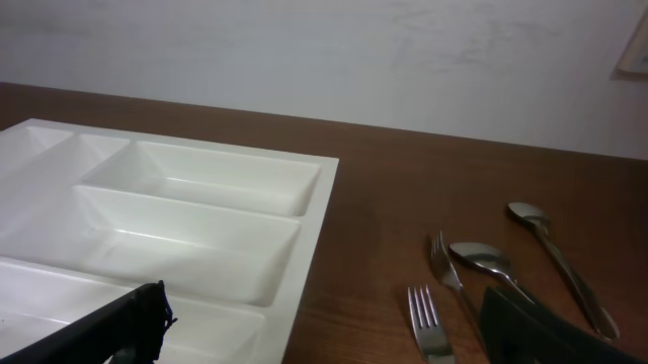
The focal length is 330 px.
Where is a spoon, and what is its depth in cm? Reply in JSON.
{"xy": [530, 215], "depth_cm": 40.4}
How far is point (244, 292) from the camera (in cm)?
29.1
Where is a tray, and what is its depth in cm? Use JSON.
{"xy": [136, 208], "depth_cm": 33.4}
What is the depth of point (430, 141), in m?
0.57
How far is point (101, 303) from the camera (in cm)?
24.6
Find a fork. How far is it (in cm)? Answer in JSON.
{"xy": [435, 348], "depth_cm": 25.9}
